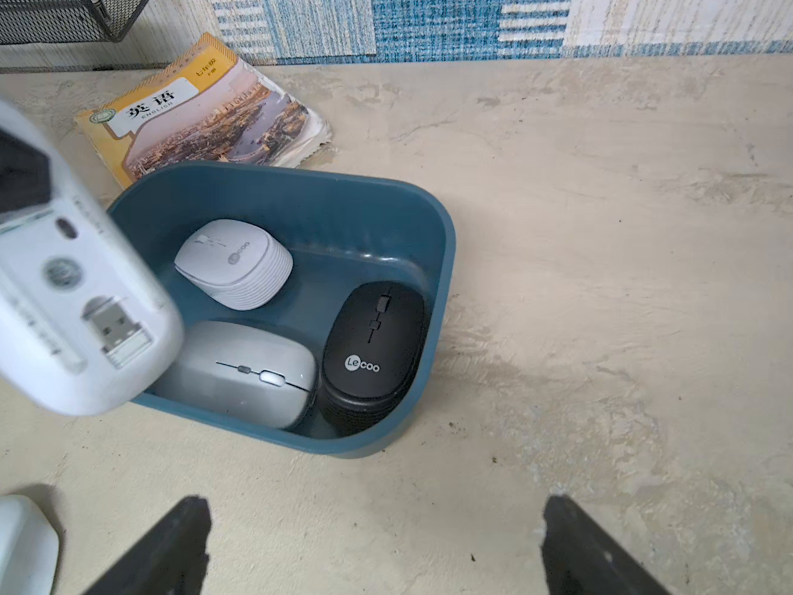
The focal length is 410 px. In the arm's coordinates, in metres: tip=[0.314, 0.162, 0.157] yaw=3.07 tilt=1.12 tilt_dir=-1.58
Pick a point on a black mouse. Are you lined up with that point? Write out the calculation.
Black mouse: pixel (372, 354)
Where the gripper would land if lowered vertically: (413, 580)
Gap right in the picture ≈ -0.017 m
Gap up in the picture ≈ 0.101 m
Picture right, in the arm's axes = (cos(yaw), sin(yaw)) = (cos(3.07), sin(3.07)) = (-0.997, 0.072)
Picture up, in the arm's axes = (-sin(yaw), cos(yaw)) = (-0.072, -0.997)
Move = gap right × picture right + gap up × picture up = -0.017 × (-0.997, 0.072) + 0.101 × (-0.072, -0.997) = (0.010, -0.102) m
Goal = tip + move = (0.314, 0.162) + (0.010, -0.102) = (0.324, 0.060) m
Distance to move = √(0.010² + (-0.102)²) = 0.102 m
Lined up (within 0.02 m)? 0.102 ≥ 0.02, so no
